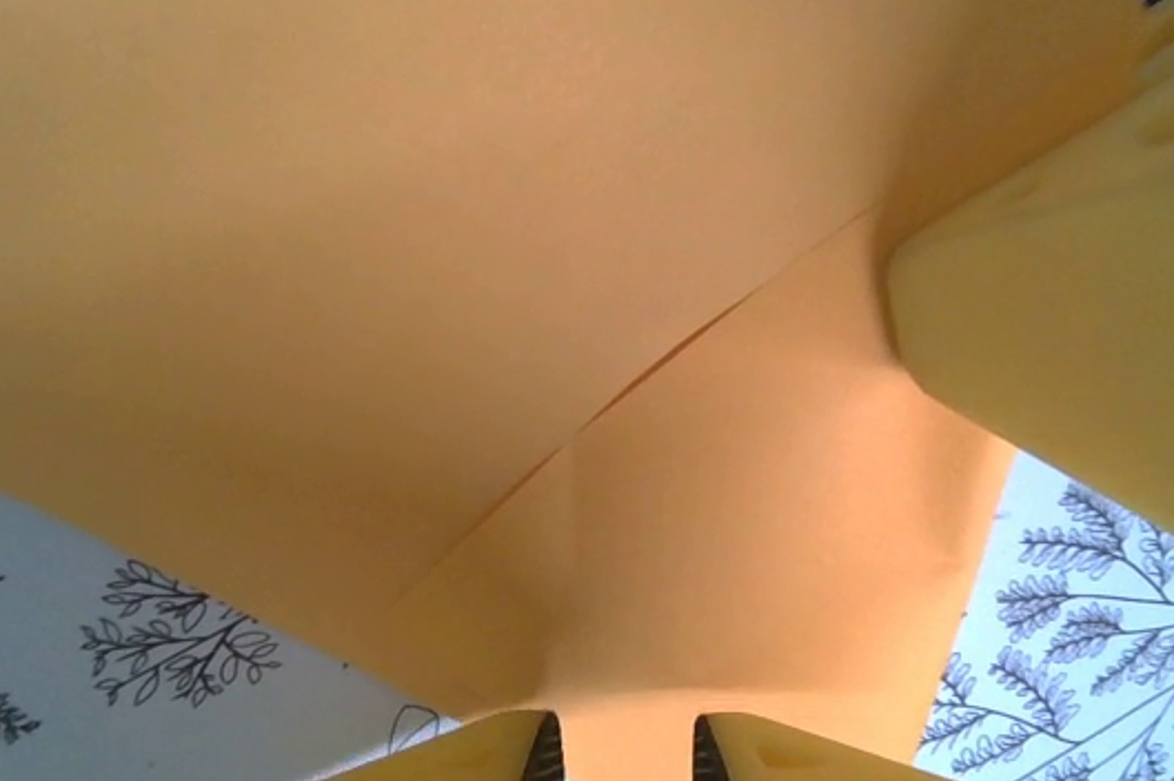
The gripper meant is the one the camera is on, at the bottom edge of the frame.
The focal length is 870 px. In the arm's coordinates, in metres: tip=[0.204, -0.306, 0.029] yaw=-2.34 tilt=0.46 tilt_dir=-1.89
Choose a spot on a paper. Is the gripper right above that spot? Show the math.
Paper: at (629, 633)
Where the gripper would land: (583, 688)
Gap right in the image ~ 0.006 m
Gap up in the image ~ 0.006 m
Image right, in the arm's axes = (cos(yaw), sin(yaw)) = (cos(-2.34), sin(-2.34)) = (-0.696, -0.718)
Image up, in the arm's axes = (-sin(yaw), cos(yaw)) = (0.718, -0.696)
Move = gap right * image right + gap up * image up = 0.006 * (-0.696, -0.718) + 0.006 * (0.718, -0.696) = (0.000, -0.008) m
Target = tip + move = (0.204, -0.306) + (0.000, -0.008) = (0.204, -0.314) m
Length of the move = sqrt(0.000**2 + (-0.008)**2) = 0.008 m
Lined up (within 0.02 m)? 0.008 < 0.02, so yes
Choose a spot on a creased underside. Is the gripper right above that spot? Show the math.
Creased underside: at (449, 231)
Where the gripper would land: (583, 688)
Gap right in the image ~ -0.013 m
Gap up in the image ~ 0.055 m
Image right, in the arm's axes = (cos(yaw), sin(yaw)) = (cos(-2.34), sin(-2.34)) = (-0.696, -0.718)
Image up, in the arm's axes = (-sin(yaw), cos(yaw)) = (0.718, -0.696)
Move = gap right * image right + gap up * image up = -0.013 * (-0.696, -0.718) + 0.055 * (0.718, -0.696) = (0.049, -0.029) m
Target = tip + move = (0.204, -0.306) + (0.049, -0.029) = (0.253, -0.335) m
Length of the move = sqrt(0.049**2 + (-0.029)**2) = 0.057 m
Lined up (within 0.02 m)? 0.057 >= 0.02, so no
